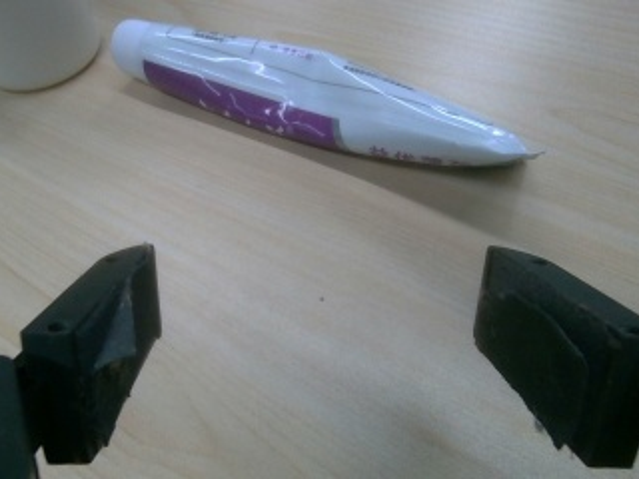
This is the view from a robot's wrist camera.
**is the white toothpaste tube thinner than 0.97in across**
no

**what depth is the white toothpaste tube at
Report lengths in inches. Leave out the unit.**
7.3

